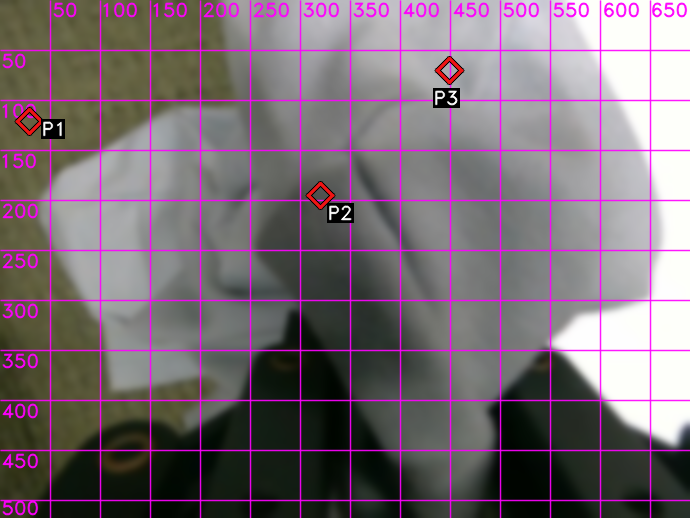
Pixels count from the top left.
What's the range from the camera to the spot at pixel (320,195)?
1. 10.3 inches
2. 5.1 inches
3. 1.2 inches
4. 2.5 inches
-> 4.
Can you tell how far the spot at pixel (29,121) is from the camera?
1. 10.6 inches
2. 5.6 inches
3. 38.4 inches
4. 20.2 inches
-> 1.
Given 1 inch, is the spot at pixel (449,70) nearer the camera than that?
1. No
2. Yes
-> 1.
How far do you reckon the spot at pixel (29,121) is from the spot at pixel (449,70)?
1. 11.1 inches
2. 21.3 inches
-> 1.
